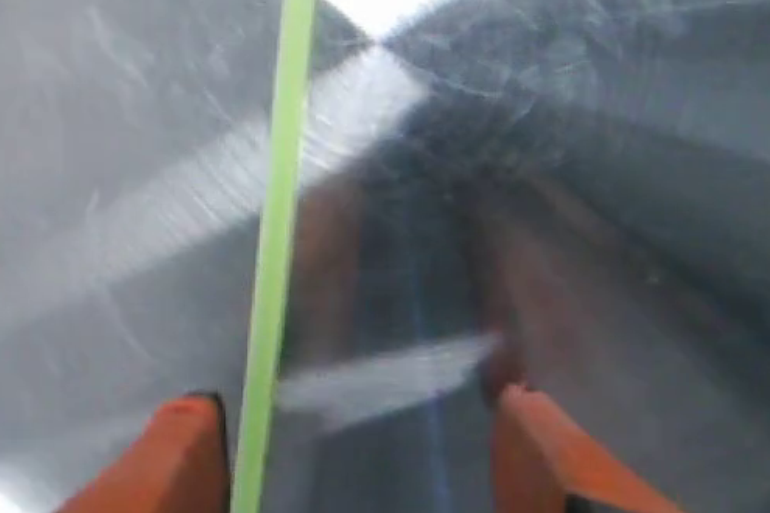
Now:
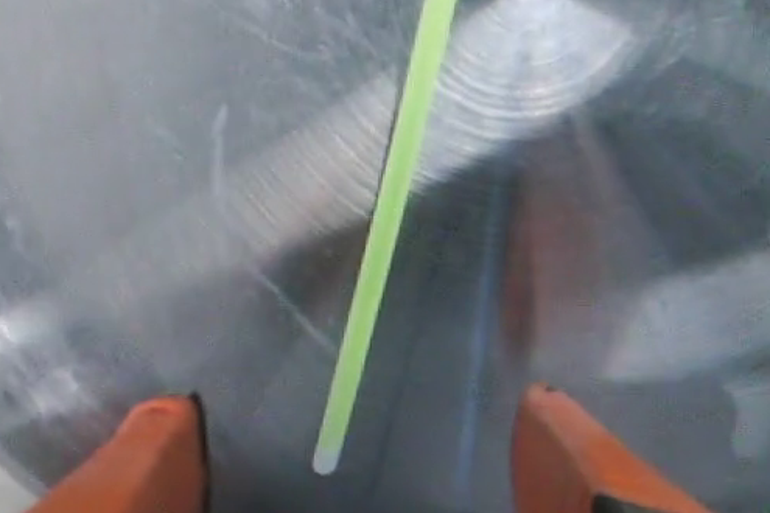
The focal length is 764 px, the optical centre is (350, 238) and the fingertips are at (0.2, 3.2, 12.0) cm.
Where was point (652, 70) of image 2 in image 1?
[505, 124]
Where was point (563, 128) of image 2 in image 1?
[428, 185]
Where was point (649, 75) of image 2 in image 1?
[502, 129]
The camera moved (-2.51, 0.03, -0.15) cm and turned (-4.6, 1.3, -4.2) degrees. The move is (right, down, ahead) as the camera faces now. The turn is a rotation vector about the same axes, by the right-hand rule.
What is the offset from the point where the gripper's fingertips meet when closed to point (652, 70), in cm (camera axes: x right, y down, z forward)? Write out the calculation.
In image 1: (505, 124)
Lens distortion: small
With the camera's turn undone = (505, 124) rotated by (4.6, -1.3, 4.2) degrees = (499, 72)
Disparity in x = 499 - 652 = -153 px
Pixels from centre = 499 - 350 = 149 px
Depth = (focal length * move right - pixels from centre * move ahead) / disparity = (764 * (-2.51) - 149 * (-0.15)) / (-153) = (-1917.64 - (-22.35)) / (-153) = -1895.29 / (-153) = 12.4 cm
Right of the camera = (x - centre x) * depth / focal length = (652 - 350) * 12.4 / 764 = 4.9 cm
Down from the camera = (y - centre y) * depth / focal length = (70 - 238) * 12.4 / 764 = -2.7 cm
From the fingertips = (right, down, depth) - fingertips = (4.9, -2.7, 12.4) - (0.2, 3.2, 12.0) = (4.7, -5.9, 0.4) cm
Between the fingers? no
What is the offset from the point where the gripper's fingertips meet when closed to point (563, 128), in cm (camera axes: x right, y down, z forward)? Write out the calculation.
In image 1: (428, 185)
Lens distortion: small
With the camera's turn undone = (428, 185) rotated by (4.6, -1.3, 4.2) degrees = (417, 128)
Disparity in x = 417 - 563 = -146 px
Pixels from centre = 417 - 350 = 67 px
Depth = (focal length * move right - pixels from centre * move ahead) / disparity = (764 * (-2.51) - 67 * (-0.15)) / (-146) = (-1917.64 - (-10.05)) / (-146) = -1907.59 / (-146) = 13.1 cm
Right of the camera = (x - centre x) * depth / focal length = (563 - 350) * 13.1 / 764 = 3.7 cm
Down from the camera = (y - centre y) * depth / focal length = (128 - 238) * 13.1 / 764 = -1.9 cm
From the fingertips = (right, down, depth) - fingertips = (3.7, -1.9, 13.1) - (0.2, 3.2, 12.0) = (3.5, -5.1, 1.1) cm
Between the fingers? no
